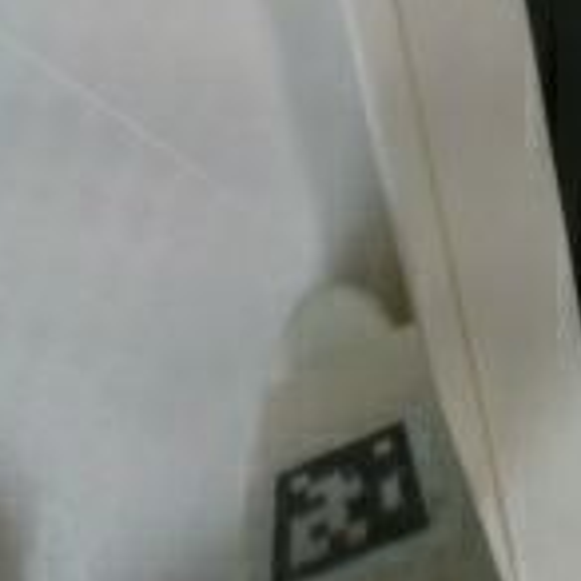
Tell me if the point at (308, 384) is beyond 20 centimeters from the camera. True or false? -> false
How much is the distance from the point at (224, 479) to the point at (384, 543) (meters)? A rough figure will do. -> roughly 0.08 meters
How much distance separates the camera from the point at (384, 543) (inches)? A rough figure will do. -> roughly 3 inches
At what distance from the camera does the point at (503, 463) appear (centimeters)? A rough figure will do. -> roughly 12 centimeters
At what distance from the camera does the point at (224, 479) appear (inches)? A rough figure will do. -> roughly 6 inches
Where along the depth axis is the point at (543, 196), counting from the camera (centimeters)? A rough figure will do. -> roughly 11 centimeters
